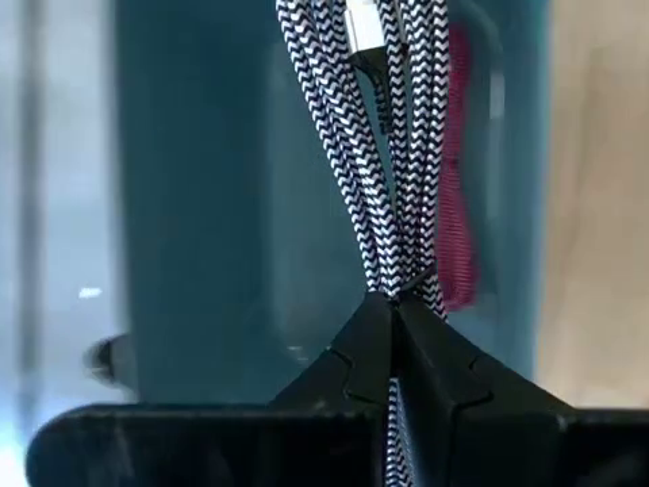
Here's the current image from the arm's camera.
By what amount is the point at 496,122 deeper than the point at 436,464? (Unit: centimetres)
=> Close to 18 centimetres.
By what amount is the point at 95,244 deeper than the point at 579,66? (Unit: centimetres)
=> Close to 15 centimetres.
How far apart, point to point, are the point at 567,211 and the point at 622,135? (Unit: centimetres)
=> That's roughly 5 centimetres.
